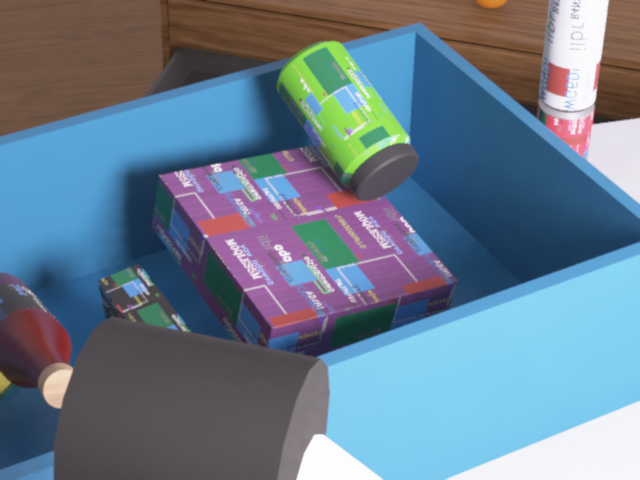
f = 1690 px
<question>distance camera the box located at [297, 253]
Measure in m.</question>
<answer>Roughly 1.42 m.</answer>
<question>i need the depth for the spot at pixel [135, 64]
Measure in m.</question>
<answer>Roughly 3.37 m.</answer>
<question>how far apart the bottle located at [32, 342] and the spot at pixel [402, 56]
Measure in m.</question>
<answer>Roughly 0.52 m.</answer>
